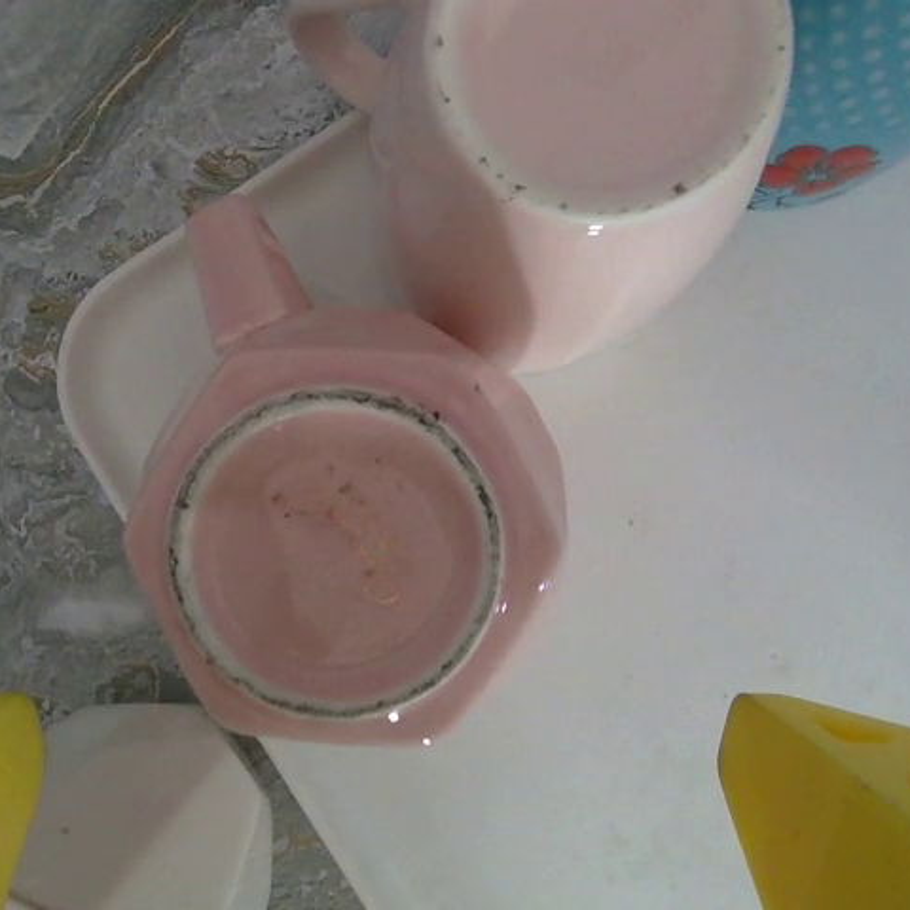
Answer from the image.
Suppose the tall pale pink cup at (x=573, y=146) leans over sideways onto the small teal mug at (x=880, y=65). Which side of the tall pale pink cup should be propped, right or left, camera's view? right
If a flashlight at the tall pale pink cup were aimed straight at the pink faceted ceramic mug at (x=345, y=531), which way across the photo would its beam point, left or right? left
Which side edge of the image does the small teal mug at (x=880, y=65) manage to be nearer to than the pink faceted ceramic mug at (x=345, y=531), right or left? right
